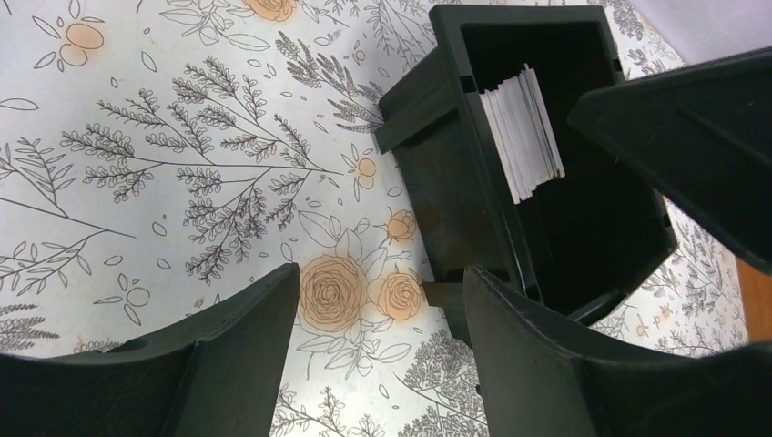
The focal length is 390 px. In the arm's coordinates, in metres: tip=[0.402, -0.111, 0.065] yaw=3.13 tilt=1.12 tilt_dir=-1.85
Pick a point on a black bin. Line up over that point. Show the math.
Black bin: pixel (574, 245)
Going straight down, the gripper lands at: (329, 277)
Gap right in the picture ≈ 0.161 m
Gap up in the picture ≈ 0.023 m
Picture right, in the arm's axes = (cos(yaw), sin(yaw)) = (cos(3.13), sin(3.13)) = (-1.000, 0.012)
Picture up, in the arm's axes = (-sin(yaw), cos(yaw)) = (-0.012, -1.000)
Move = gap right × picture right + gap up × picture up = 0.161 × (-1.000, 0.012) + 0.023 × (-0.012, -1.000) = (-0.161, -0.021) m
New position = tip + move = (0.402, -0.111) + (-0.161, -0.021) = (0.241, -0.132) m
Distance to move = √((-0.161)² + (-0.021)²) = 0.162 m
Already lined up (within 0.02 m)? 0.162 ≥ 0.02, so no
